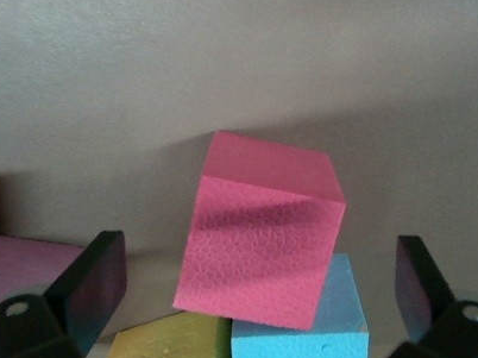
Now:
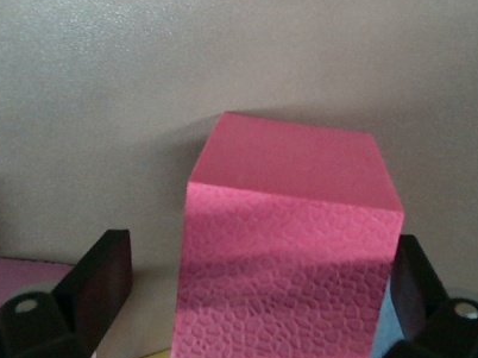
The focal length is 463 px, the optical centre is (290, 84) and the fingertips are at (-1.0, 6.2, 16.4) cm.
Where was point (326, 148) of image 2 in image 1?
[294, 159]
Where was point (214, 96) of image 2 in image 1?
[211, 117]
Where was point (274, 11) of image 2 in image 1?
[264, 51]
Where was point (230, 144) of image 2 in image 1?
[225, 153]
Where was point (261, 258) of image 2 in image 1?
[246, 232]
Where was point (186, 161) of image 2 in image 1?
[184, 166]
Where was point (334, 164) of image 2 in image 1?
[300, 171]
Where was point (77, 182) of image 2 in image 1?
[95, 178]
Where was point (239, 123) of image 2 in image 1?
[230, 139]
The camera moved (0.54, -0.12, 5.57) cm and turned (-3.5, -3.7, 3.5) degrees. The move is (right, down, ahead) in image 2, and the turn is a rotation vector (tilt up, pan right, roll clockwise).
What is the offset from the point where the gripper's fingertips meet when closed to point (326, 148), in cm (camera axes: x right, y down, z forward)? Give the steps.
Match in image 1: (294, 159)
Lens distortion: small
Without the rotation = (294, 159) rotated by (3.5, 3.7, -3.5) degrees = (327, 129)
Parallax in y = 129 - 148 = -19 px
Pixels from centre = 129 - 84 = 45 px
Depth = (focal length * move down - pixels from centre * move ahead) / parallax = (463 * (-0.12) - 45 * 5.57) / (-19) = (-55.56 - 250.65) / (-19) = -306.21 / (-19) = 16.1 cm
Right of the camera = (x - centre x) * depth / focal length = (326 - 290) * 16.1 / 463 = 1.3 cm
Down from the camera = (y - centre y) * depth / focal length = (148 - 84) * 16.1 / 463 = 2.2 cm
Offset = (right, down, depth) - fingertips = (1.3, 2.2, 16.1) - (-1.0, 6.2, 16.4) = (2.3, -4.0, -0.3) cm
Would closing now pinch that exact spot? no
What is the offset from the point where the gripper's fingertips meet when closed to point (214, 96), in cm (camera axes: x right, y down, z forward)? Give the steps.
Match in image 1: (211, 117)
Lens distortion: small
Without the rotation = (211, 117) rotated by (3.5, 3.7, -3.5) degrees = (243, 92)
Parallax in x = 243 - 214 = 29 px
Pixels from centre = 243 - 290 = -47 px
Depth = (focal length * move right - pixels from centre * move ahead) / parallax = (463 * 0.54 - (-47) * 5.57) / 29 = (250.02 - (-261.79)) / 29 = 511.81 / 29 = 17.6 cm
Right of the camera = (x - centre x) * depth / focal length = (214 - 290) * 17.6 / 463 = -2.9 cm
Down from the camera = (y - centre y) * depth / focal length = (96 - 84) * 17.6 / 463 = 0.5 cm
Offset = (right, down, depth) - fingertips = (-2.9, 0.5, 17.6) - (-1.0, 6.2, 16.4) = (-1.9, -5.7, 1.2) cm
Would closing now pinch that exact spot? no
